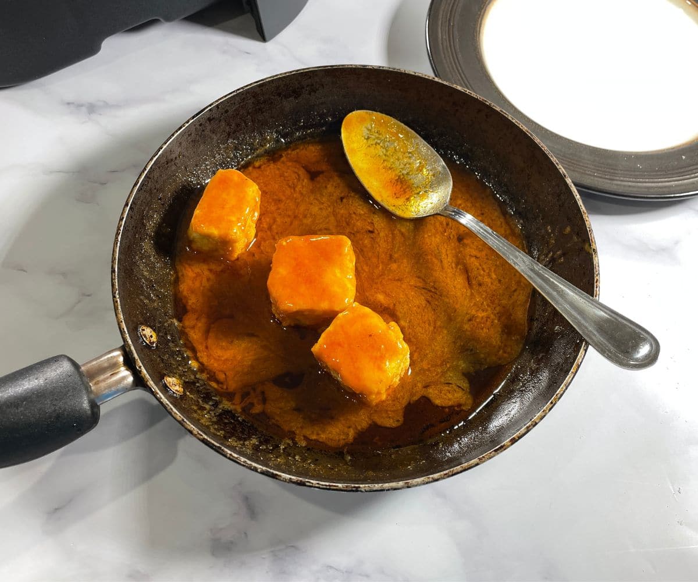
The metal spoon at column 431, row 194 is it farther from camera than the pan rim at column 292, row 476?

yes

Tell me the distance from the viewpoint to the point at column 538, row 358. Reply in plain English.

Relative to the camera, the point at column 538, row 358 sits at a depth of 42.0 centimeters.

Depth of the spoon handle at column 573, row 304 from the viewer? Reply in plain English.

The distance from the camera to the spoon handle at column 573, row 304 is 39.8 centimeters.

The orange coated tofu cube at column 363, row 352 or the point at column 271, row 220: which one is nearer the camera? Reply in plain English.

In this photo, of the orange coated tofu cube at column 363, row 352 and the point at column 271, row 220, the one closer to the camera is the orange coated tofu cube at column 363, row 352.

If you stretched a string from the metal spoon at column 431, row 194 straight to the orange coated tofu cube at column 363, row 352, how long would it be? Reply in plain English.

The distance from the metal spoon at column 431, row 194 to the orange coated tofu cube at column 363, row 352 is 10.9 centimeters.

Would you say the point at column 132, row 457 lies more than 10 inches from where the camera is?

yes

